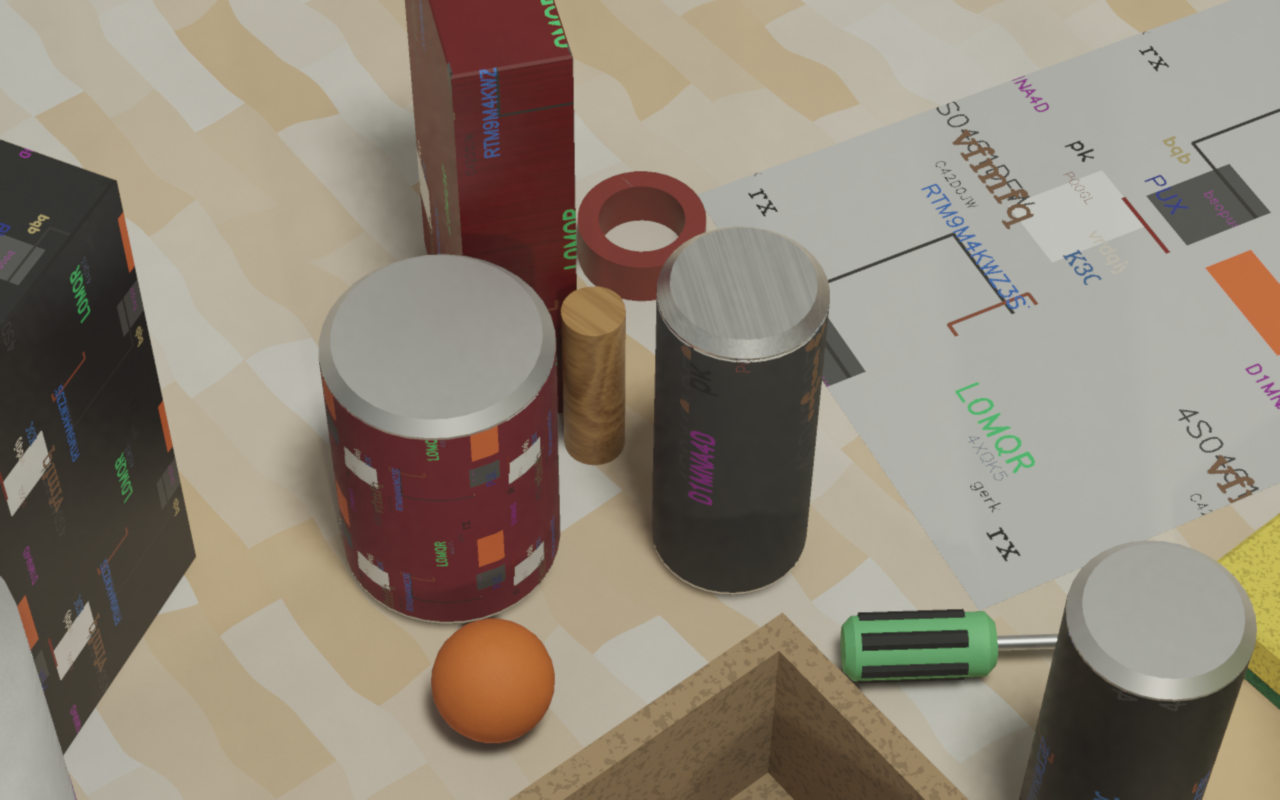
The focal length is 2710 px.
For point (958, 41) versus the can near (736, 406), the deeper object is point (958, 41).
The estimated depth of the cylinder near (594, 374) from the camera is 0.909 m.
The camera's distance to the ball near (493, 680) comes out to 0.850 m.
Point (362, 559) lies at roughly 0.895 m from the camera.
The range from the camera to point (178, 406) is 0.963 m.
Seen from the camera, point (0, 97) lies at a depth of 1.057 m.
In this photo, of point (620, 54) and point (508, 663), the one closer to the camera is point (508, 663).
